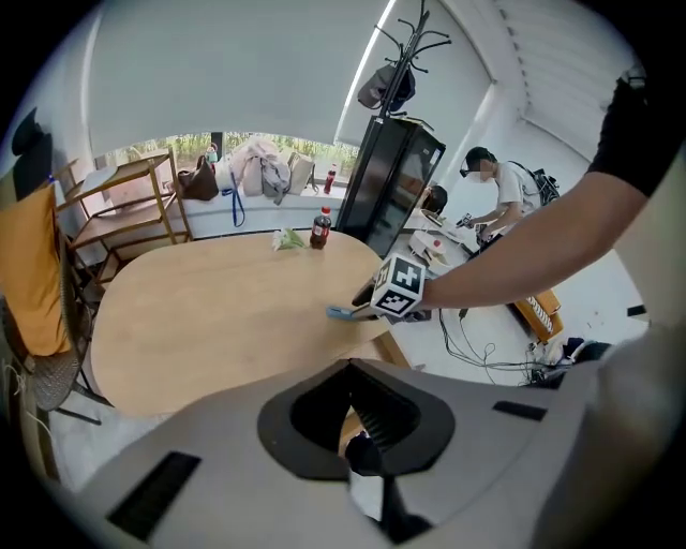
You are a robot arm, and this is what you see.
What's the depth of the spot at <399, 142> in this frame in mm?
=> 731 mm.
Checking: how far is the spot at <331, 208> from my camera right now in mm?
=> 1294 mm.
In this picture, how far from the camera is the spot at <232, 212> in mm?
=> 900 mm.
